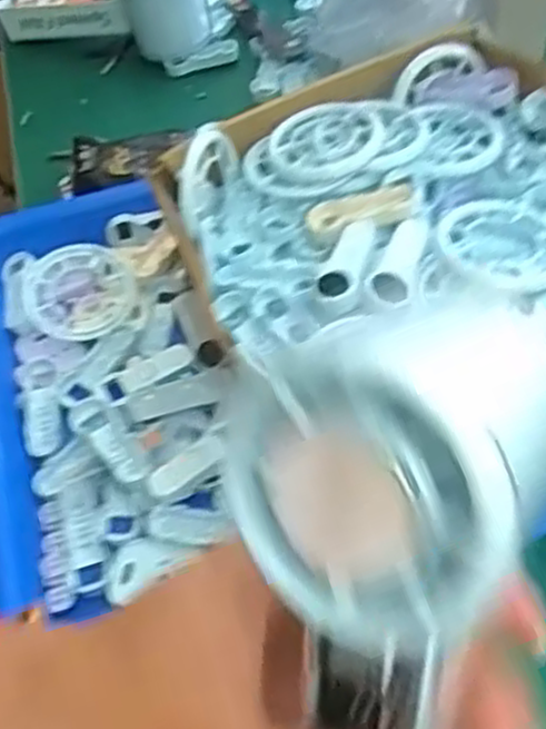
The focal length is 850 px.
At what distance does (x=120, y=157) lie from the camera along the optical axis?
1.575 ft

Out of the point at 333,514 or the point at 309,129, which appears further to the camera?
the point at 309,129

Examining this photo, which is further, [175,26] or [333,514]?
[175,26]

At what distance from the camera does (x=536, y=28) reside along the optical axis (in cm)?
50.5

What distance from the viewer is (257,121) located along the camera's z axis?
417 millimetres

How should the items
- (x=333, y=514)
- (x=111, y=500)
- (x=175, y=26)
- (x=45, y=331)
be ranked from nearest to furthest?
1. (x=333, y=514)
2. (x=111, y=500)
3. (x=45, y=331)
4. (x=175, y=26)

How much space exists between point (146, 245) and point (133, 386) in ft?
0.300

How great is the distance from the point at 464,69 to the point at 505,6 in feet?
0.312

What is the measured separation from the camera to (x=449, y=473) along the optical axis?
0.149 metres

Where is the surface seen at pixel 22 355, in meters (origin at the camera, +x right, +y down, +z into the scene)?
(-0.129, -0.005, 0.438)

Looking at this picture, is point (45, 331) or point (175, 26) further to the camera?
point (175, 26)

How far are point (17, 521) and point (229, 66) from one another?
0.341 meters

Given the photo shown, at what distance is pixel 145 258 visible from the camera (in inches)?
18.17

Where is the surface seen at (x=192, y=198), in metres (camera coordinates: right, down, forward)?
(-0.037, -0.077, 0.388)

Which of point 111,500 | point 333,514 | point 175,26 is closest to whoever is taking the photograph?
point 333,514

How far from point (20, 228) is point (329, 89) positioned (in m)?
0.184

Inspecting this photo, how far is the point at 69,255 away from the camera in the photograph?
45.7 centimetres

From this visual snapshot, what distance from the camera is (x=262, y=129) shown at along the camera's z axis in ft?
1.379

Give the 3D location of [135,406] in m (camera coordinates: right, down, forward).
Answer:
(-0.065, 0.019, 0.408)

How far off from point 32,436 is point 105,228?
128mm

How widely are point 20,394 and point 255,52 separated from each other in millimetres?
300

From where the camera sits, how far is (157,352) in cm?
43.1

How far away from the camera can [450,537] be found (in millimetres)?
151
